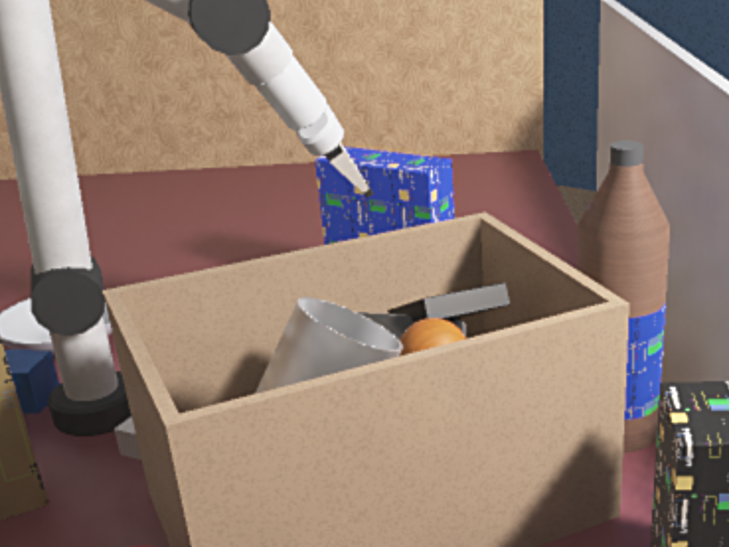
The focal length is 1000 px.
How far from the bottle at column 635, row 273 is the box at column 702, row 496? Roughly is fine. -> Roughly 26 centimeters
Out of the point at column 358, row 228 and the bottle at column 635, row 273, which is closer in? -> The bottle at column 635, row 273
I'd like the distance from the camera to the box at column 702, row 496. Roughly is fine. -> Roughly 72 centimeters
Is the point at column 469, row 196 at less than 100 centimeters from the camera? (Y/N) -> N
